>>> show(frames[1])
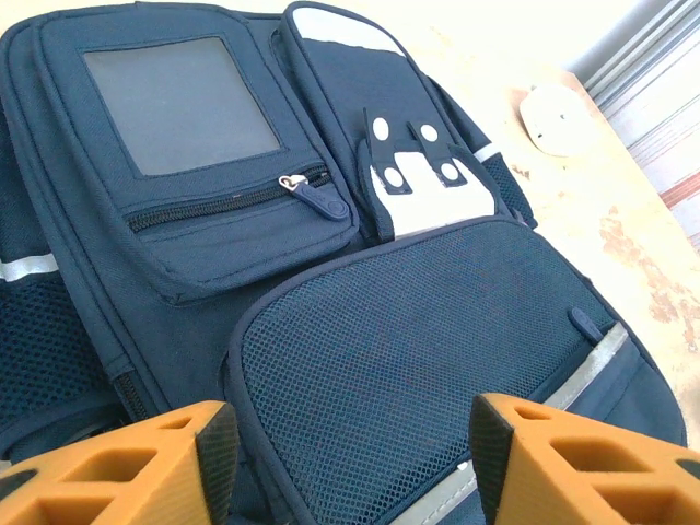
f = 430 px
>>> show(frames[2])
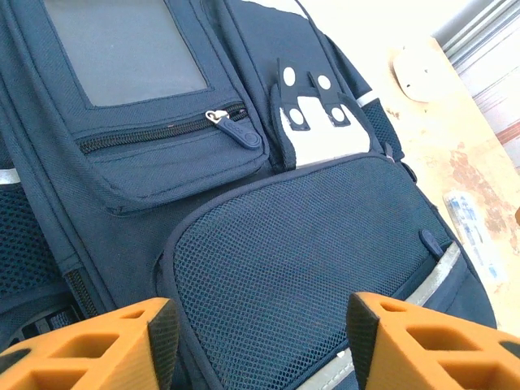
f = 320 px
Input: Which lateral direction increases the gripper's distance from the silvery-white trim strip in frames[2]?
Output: left
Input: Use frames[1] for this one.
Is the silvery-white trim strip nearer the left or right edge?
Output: left
